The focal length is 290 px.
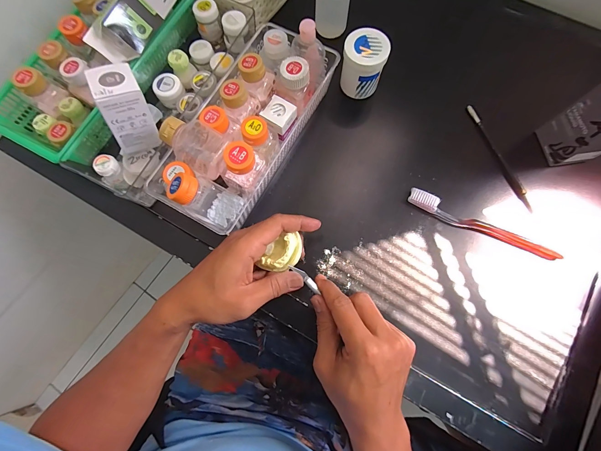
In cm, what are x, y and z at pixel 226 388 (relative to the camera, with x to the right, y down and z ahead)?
(-10.7, 23.5, 41.6)

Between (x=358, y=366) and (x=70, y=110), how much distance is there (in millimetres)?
445

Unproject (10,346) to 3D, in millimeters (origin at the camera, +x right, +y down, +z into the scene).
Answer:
(-666, 277, 662)

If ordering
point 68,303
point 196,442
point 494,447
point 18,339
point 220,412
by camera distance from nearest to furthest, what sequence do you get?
1. point 494,447
2. point 196,442
3. point 220,412
4. point 18,339
5. point 68,303

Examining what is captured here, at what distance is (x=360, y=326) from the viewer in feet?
0.870

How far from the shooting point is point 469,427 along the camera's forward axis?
11.81 inches

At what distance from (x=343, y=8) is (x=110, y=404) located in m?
0.551

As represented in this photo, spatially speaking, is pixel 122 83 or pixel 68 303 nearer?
pixel 122 83

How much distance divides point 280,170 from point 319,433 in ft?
1.247

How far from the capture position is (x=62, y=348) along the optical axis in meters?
0.779

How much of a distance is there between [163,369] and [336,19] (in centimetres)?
50.0

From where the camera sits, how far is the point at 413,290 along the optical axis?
344mm

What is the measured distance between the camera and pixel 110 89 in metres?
0.289

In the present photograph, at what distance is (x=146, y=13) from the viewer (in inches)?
14.05

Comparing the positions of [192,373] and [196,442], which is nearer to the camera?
[196,442]

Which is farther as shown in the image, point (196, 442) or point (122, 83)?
point (196, 442)

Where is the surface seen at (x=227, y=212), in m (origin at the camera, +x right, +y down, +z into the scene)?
(-0.084, -0.014, 0.330)

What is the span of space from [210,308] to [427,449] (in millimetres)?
435

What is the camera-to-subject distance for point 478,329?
33.0cm

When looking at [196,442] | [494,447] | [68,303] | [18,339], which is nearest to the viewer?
[494,447]

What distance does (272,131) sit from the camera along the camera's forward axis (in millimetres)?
349

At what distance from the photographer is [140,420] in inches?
12.91

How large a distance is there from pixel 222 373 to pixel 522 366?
382 millimetres
